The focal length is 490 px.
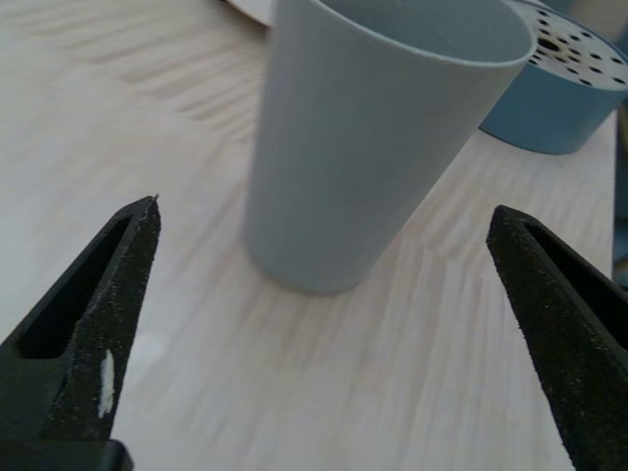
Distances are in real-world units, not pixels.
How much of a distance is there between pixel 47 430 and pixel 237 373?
0.117 meters

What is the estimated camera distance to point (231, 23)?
1.194 feet

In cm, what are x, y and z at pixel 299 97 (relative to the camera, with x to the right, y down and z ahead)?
(-0.5, -4.2, 14.9)

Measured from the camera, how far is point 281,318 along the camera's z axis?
200mm

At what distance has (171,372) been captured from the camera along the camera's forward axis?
0.172m

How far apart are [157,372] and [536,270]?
128mm

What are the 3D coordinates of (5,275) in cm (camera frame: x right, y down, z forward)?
(-11.8, 1.5, 17.8)

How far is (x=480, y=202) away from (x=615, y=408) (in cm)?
22.3

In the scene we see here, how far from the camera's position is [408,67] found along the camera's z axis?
129 mm

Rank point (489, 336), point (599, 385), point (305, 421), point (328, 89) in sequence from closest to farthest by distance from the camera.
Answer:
point (599, 385)
point (328, 89)
point (305, 421)
point (489, 336)

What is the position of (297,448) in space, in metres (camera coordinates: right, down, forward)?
(-0.006, 0.073, 0.166)

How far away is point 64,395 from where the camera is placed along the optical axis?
0.228 feet

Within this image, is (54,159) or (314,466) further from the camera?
(54,159)

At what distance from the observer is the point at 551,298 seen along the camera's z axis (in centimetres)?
9.9

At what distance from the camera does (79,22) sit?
12.33 inches

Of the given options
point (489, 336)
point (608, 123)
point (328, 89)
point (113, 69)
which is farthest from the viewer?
point (608, 123)

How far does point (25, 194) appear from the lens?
206 millimetres

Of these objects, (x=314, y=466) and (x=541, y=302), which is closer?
(x=541, y=302)

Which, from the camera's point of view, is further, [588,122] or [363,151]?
[588,122]

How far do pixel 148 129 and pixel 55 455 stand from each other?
0.732 ft

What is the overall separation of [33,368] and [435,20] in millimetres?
172

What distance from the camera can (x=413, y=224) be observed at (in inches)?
10.32

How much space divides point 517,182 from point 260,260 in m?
0.188
